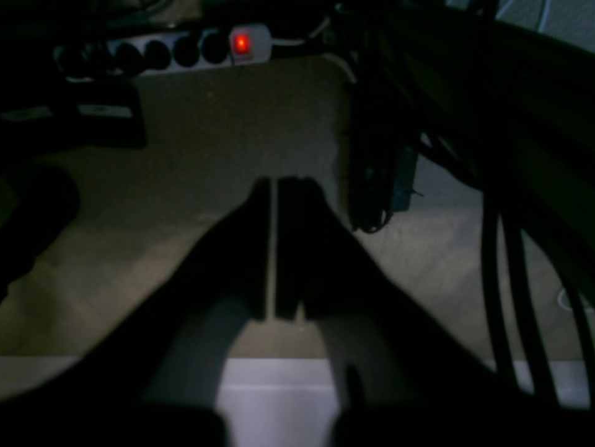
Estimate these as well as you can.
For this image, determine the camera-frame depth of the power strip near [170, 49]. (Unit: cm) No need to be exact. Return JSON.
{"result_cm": 46}
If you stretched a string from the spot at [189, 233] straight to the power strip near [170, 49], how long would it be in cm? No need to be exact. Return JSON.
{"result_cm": 41}
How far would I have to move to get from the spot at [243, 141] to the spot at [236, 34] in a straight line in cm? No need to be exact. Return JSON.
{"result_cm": 22}
